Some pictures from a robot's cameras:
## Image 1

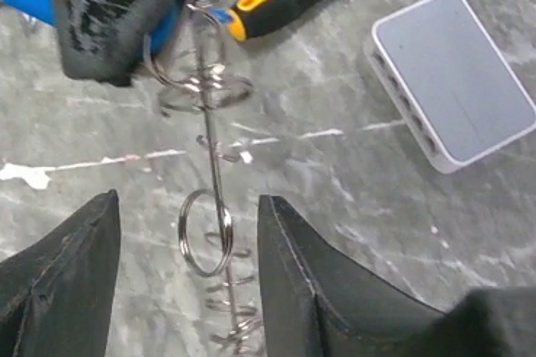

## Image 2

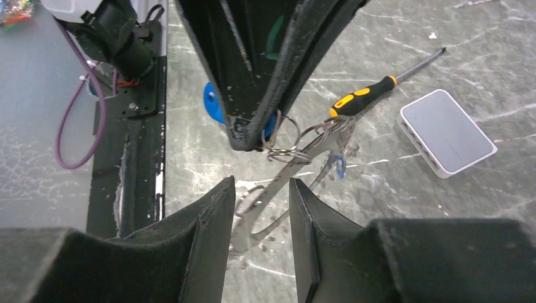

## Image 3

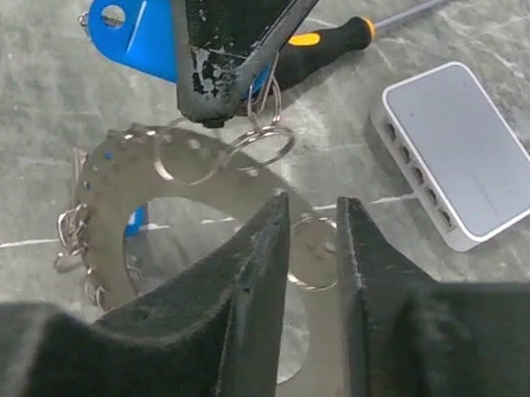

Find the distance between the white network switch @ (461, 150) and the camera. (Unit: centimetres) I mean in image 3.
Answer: Maybe 33.5cm.
